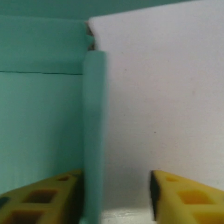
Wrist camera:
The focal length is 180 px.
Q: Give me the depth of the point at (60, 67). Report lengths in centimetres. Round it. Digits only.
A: 9
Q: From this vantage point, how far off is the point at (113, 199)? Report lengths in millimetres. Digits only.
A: 98
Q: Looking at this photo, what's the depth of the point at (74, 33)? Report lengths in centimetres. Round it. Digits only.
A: 9
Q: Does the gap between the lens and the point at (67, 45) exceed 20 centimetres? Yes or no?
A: No.
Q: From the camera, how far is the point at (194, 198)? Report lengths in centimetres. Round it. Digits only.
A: 7
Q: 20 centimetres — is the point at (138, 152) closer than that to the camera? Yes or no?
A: Yes.
